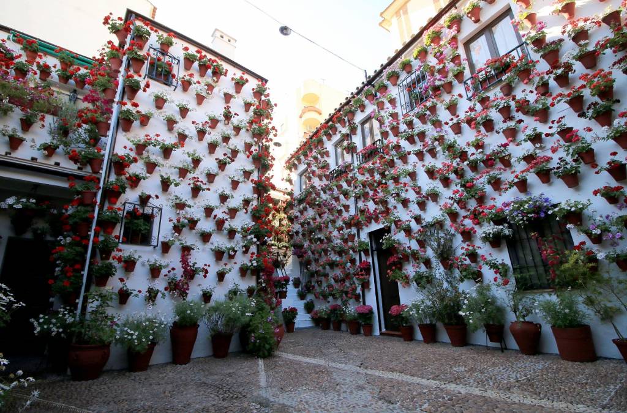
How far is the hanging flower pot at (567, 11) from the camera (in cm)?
489.8
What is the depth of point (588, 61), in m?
4.605
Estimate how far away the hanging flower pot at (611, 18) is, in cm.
444.9
